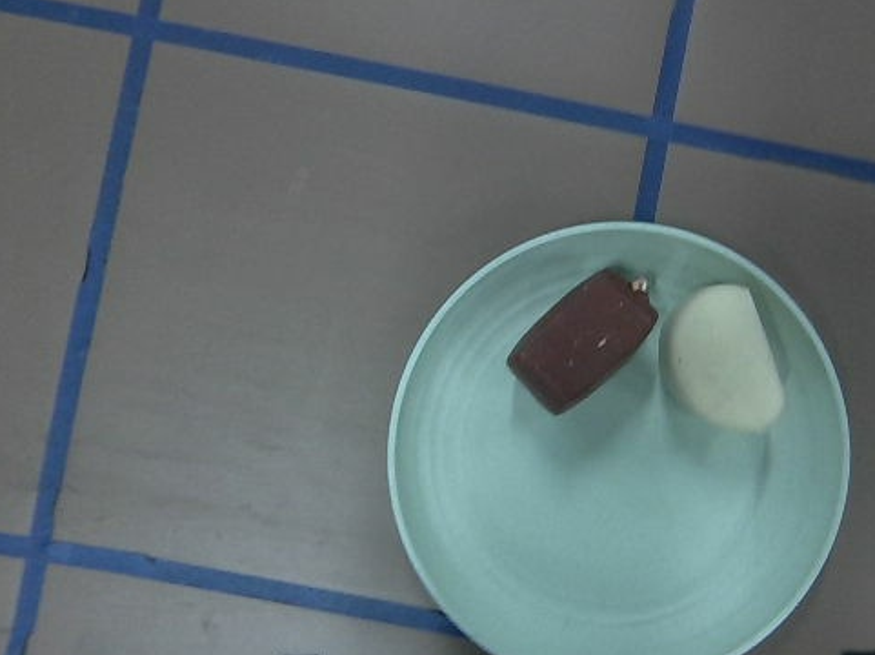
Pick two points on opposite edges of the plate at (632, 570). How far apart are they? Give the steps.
Real size ~ 20.1 cm
Edges: (388, 457), (850, 457)
Size in the image = 850 - 388 = 462 px
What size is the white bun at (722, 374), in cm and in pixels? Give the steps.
Real size ~ 6.2 cm
Edges: (698, 290), (739, 432)
Size in the image = sqrt((739 - 698)**2 + (432 - 290)**2) = 148 px
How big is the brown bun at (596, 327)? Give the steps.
Real size ~ 6.8 cm
Edges: (531, 393), (644, 280)
Size in the image = sqrt((644 - 531)**2 + (393 - 280)**2) = 160 px
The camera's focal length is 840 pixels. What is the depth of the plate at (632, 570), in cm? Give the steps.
Depth = focal length * real size / size in the image = 840 * 20.1 / 462 = 36.5 cm
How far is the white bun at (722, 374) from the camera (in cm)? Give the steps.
Depth = focal length * real size / size in the image = 840 * 6.2 / 148 = 35.2 cm
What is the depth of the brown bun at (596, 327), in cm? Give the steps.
Depth = focal length * real size / size in the image = 840 * 6.8 / 160 = 35.7 cm
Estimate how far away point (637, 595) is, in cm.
38.5
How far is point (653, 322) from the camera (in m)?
0.352
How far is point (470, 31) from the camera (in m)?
0.390
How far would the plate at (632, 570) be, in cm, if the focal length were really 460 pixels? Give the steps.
Depth = focal length * real size / size in the image = 460 * 20.1 / 462 = 20.0 cm
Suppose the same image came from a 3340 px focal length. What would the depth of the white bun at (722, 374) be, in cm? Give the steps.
Depth = focal length * real size / size in the image = 3340 * 6.2 / 148 = 139.9 cm
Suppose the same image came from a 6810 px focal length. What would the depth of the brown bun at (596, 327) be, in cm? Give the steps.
Depth = focal length * real size / size in the image = 6810 * 6.8 / 160 = 289.4 cm
